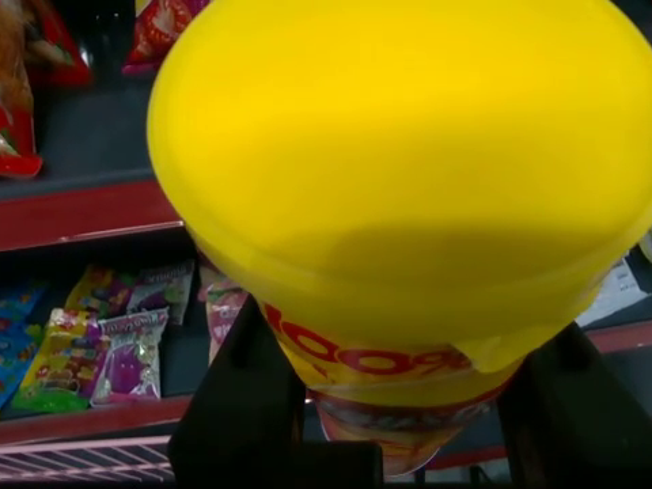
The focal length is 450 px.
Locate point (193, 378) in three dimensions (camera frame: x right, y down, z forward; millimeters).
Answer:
(-196, 201, 673)

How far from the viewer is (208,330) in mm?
721

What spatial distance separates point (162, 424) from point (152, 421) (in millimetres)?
24

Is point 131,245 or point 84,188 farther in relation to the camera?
point 131,245

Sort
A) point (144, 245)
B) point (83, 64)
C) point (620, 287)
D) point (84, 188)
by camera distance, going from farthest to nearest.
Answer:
point (144, 245) → point (620, 287) → point (83, 64) → point (84, 188)

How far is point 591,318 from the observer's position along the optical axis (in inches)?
25.22

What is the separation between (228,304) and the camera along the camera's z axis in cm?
70.1

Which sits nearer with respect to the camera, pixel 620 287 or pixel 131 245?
pixel 620 287

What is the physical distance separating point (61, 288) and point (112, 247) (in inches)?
4.22

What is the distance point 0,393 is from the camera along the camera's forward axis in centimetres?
70.7

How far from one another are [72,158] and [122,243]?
1.719 ft

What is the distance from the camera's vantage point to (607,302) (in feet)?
2.13

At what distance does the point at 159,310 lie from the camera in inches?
28.37

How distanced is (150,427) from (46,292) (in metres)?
0.32

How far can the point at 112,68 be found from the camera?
1.562 ft

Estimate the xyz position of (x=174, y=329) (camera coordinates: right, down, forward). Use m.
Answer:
(-0.241, 0.137, 0.726)

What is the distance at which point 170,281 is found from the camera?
786mm

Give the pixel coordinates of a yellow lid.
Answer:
(416, 177)
